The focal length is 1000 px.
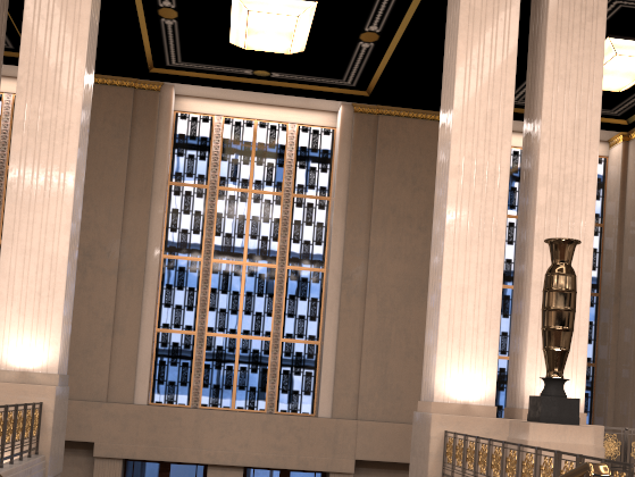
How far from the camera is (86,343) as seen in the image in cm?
1718

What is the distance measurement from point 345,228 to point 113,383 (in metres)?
4.90

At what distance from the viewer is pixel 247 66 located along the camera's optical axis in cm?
1724

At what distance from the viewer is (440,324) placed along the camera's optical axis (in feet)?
36.3

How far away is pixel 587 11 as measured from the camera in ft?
38.7

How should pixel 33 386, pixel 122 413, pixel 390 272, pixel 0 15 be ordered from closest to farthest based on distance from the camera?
pixel 33 386 < pixel 0 15 < pixel 122 413 < pixel 390 272

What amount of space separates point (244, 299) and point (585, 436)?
9.67 metres

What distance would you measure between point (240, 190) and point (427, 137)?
3.54 metres

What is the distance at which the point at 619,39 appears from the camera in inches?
573

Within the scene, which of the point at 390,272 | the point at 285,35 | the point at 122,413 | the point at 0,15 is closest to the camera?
the point at 0,15

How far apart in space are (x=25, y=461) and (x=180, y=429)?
25.3ft

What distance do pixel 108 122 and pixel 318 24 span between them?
4659 mm

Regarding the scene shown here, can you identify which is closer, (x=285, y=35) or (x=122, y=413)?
(x=285, y=35)

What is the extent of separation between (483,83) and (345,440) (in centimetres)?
774

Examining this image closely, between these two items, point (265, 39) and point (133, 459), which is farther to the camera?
point (133, 459)

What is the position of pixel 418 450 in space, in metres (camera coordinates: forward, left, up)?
(11.10, -1.14, -2.38)

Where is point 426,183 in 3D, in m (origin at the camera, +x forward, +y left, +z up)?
(18.23, -1.97, 0.98)

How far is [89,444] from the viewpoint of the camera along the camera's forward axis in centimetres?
1722

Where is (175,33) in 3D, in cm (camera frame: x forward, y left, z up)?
(1596, 220, 316)

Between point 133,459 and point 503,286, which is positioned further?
point 503,286

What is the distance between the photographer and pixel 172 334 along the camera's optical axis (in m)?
18.0

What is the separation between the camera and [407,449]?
17138 millimetres

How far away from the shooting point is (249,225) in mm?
18441
